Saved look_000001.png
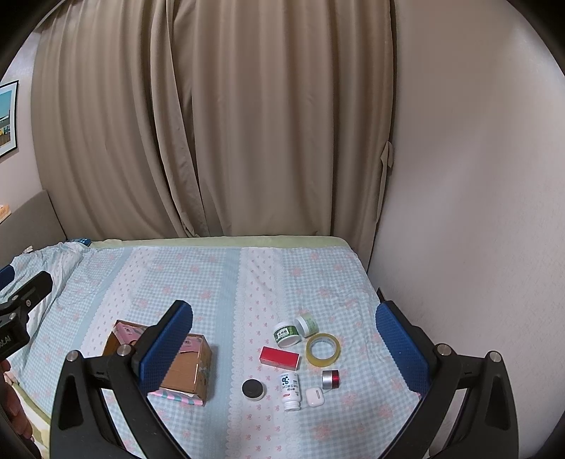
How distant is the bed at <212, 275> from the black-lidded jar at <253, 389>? 19.0 inches.
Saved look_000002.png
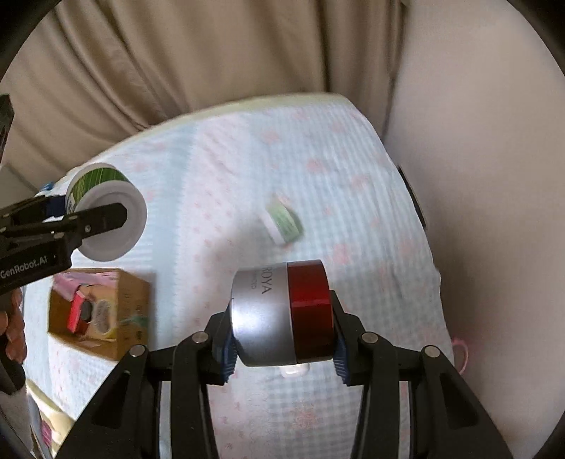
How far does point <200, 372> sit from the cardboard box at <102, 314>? 18.8 inches.
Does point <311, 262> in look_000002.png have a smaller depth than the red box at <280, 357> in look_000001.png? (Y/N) Y.
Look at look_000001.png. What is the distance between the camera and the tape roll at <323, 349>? 22.6 inches.
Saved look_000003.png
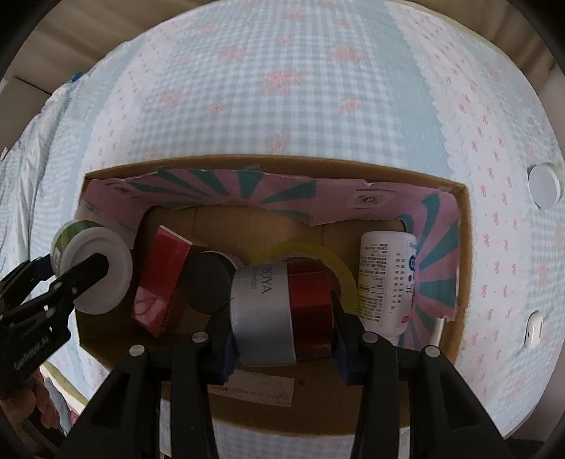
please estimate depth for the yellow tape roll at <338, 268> 6.4 inches.
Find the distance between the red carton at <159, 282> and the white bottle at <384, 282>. 7.5 inches.
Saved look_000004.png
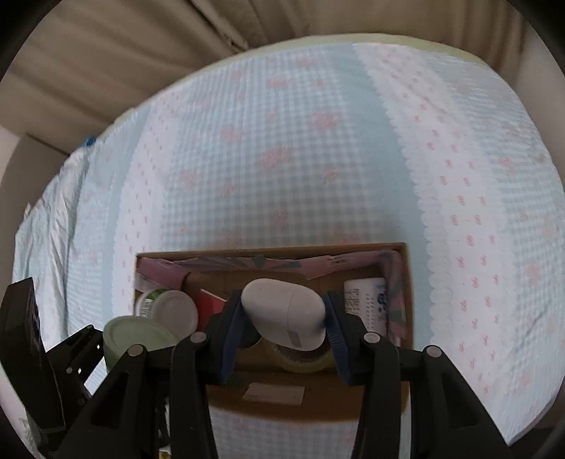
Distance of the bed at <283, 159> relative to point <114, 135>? 26.6 inches.
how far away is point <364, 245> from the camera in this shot 6.8 inches.
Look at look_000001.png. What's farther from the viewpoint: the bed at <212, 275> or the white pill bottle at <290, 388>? The bed.
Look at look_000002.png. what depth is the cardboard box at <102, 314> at 13.4 inches.
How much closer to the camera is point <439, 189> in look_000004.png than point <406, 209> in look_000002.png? 5.8 inches.
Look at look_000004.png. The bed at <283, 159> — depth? 12.4 inches.
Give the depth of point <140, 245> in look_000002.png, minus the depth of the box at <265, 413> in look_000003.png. 12.1 inches.
